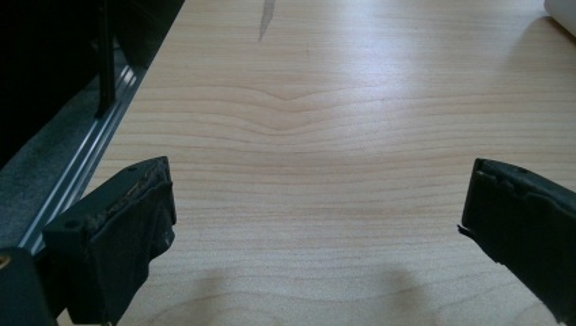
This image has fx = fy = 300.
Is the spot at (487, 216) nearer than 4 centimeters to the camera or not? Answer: No.
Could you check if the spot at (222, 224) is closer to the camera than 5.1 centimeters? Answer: No.
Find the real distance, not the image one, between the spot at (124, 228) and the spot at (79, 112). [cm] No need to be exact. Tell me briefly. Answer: Roughly 110 centimeters.
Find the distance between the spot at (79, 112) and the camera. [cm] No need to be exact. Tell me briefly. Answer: Close to 95 centimeters.
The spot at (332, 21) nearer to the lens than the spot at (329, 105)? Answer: No.
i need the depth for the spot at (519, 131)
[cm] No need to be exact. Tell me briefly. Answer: Around 16 centimeters.
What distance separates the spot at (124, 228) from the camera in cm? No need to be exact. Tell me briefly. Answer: Roughly 7 centimeters from the viewpoint.
